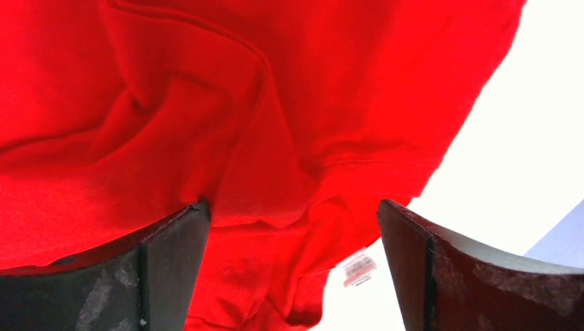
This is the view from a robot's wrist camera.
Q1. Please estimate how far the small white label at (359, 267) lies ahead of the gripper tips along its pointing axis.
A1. The along-axis distance from the fingertips to the small white label at (359, 267) works out to 1.1cm.

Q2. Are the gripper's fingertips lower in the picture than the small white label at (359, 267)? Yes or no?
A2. No.

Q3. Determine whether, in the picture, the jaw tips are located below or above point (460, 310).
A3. In the picture, the jaw tips are above point (460, 310).

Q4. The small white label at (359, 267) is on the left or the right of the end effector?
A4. In the photo, the small white label at (359, 267) is found to the right of the gripper.

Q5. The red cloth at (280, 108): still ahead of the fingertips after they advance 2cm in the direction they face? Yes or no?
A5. yes

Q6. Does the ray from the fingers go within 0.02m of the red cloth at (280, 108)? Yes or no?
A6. no

